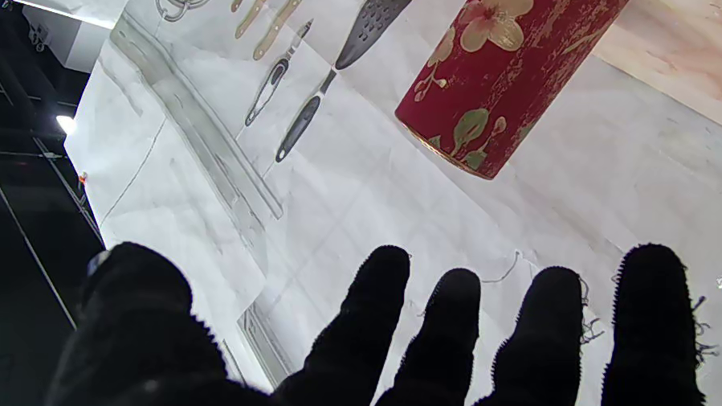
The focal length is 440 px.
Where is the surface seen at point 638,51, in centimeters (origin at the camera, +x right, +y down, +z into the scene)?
(26.9, -14.6, 40.0)

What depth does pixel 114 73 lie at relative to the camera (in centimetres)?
107.3

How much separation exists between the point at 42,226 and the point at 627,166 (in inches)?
113.53

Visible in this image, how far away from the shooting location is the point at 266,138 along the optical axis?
809 mm

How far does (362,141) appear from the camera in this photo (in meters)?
0.686

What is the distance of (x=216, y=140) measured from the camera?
884 millimetres

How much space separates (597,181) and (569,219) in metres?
0.056

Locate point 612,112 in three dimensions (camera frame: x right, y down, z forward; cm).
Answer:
(30.0, -10.8, 49.8)

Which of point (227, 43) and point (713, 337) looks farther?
point (227, 43)

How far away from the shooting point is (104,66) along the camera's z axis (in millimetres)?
1101

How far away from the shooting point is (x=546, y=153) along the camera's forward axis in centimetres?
53.3

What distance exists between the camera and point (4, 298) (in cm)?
215.6

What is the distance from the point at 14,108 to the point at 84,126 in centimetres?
261.9

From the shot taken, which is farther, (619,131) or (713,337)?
(619,131)

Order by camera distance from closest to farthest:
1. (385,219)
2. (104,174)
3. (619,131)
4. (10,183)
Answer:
(619,131) < (385,219) < (104,174) < (10,183)

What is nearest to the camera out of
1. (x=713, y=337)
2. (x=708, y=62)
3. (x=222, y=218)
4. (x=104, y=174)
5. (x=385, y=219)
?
(x=708, y=62)

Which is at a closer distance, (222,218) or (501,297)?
(501,297)

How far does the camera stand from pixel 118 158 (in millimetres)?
1052

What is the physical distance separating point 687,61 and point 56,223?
117.05 inches

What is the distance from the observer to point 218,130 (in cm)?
88.5

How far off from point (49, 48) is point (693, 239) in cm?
408.2

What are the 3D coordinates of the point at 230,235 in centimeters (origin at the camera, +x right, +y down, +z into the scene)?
(-23.5, 6.0, 82.5)

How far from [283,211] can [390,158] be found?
0.222 meters
